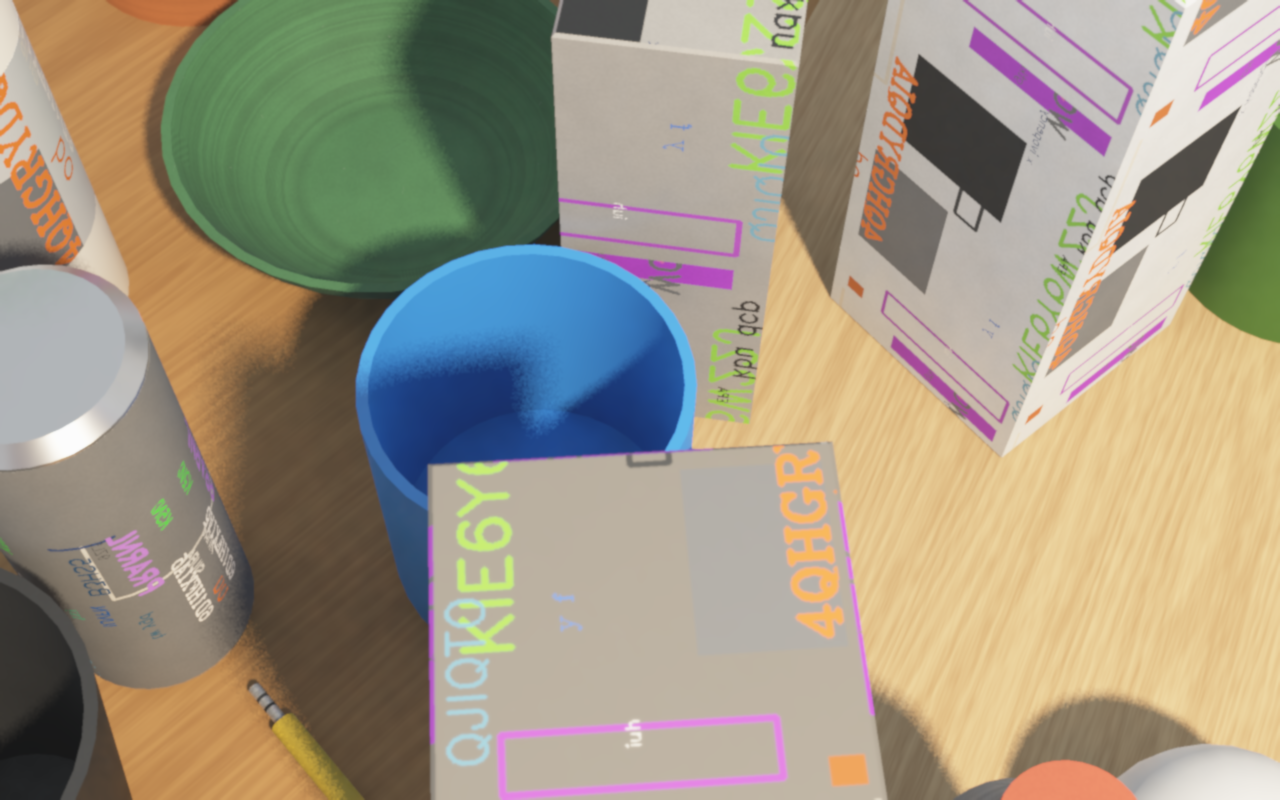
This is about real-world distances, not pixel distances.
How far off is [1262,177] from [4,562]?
1.245ft

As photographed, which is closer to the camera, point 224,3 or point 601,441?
point 601,441

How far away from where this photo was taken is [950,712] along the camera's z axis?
46.1cm

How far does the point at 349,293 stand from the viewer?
48.8cm

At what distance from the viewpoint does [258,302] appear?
53.0 cm

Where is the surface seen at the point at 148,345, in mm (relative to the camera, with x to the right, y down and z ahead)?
(-108, -12, 367)

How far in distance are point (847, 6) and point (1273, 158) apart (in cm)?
17.9

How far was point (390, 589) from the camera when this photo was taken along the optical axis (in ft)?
1.571

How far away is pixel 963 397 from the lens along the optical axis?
1.639 feet

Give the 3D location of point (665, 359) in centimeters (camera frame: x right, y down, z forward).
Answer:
(0.7, -1.1, 43.9)

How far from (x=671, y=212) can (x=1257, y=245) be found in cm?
19.1

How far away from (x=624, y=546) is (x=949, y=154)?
20.6 centimetres

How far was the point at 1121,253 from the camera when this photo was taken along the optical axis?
43.4cm

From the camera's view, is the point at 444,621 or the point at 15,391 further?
the point at 15,391

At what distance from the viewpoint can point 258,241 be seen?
20.51 inches

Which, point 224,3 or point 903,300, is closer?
point 903,300

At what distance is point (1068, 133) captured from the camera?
392 mm
